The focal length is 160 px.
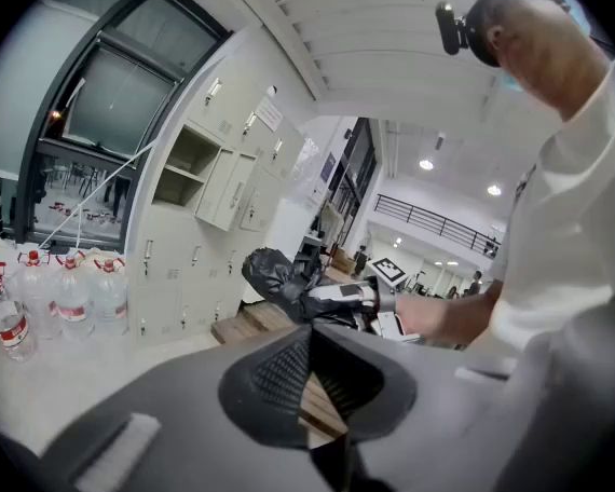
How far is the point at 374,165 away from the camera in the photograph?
5612mm

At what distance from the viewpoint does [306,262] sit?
2.495 meters

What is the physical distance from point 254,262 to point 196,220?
80.3 centimetres

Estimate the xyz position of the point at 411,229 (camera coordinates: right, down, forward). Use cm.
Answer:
(399.8, -65.2, 564.5)

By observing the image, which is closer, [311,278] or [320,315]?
[320,315]

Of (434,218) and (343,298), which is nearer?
(343,298)

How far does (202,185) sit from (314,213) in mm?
2059

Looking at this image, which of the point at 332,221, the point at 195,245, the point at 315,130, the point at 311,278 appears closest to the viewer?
the point at 311,278

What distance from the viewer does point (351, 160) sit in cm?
393.2

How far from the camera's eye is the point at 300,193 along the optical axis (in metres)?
1.827

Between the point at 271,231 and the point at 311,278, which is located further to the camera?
the point at 271,231

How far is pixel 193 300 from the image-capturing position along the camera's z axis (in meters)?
0.969

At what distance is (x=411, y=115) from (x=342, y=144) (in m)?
1.498

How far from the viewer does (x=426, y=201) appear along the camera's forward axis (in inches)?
211.37

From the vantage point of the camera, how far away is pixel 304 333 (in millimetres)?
94

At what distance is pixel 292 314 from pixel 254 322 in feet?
4.716

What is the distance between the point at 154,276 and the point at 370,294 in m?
1.059

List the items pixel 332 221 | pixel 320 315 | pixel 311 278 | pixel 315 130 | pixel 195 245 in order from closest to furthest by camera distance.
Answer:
pixel 320 315 < pixel 311 278 < pixel 195 245 < pixel 315 130 < pixel 332 221

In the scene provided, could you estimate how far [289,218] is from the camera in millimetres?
1534

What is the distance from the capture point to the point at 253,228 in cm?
121.2

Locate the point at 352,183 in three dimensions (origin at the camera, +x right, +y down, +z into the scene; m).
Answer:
(1.243, -1.726, 4.284)

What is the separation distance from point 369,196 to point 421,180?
2.430m

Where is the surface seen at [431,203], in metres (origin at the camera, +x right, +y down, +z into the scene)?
(4.733, -1.647, 5.297)
